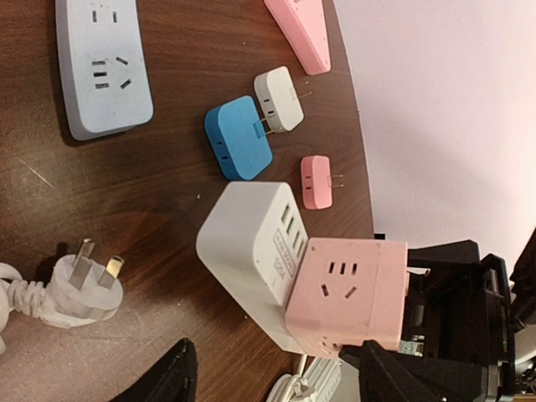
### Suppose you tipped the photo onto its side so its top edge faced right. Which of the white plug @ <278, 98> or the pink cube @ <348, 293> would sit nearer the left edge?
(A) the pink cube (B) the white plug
A

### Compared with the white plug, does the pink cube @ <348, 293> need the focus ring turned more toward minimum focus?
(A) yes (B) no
A

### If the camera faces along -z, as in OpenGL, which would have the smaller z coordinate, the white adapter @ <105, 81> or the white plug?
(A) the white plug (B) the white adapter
A

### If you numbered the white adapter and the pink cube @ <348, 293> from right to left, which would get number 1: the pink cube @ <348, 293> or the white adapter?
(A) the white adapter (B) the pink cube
B

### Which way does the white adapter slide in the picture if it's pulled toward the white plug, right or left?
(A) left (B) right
B

